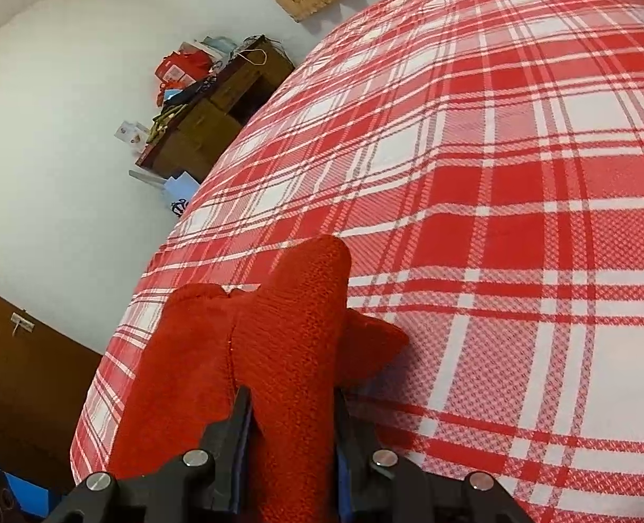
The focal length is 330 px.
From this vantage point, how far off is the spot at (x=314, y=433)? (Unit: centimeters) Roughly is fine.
Depth: 8 centimeters.
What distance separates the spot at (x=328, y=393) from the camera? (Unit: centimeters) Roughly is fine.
Roughly 9 centimeters.
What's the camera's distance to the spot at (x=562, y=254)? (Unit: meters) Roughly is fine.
The spot at (x=562, y=254) sits about 0.12 meters away.
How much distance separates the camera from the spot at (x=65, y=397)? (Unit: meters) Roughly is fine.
About 1.36 meters from the camera.
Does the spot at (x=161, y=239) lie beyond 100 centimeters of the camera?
Yes
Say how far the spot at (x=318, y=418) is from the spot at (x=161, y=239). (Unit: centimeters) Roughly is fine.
It comes to 218 centimeters.
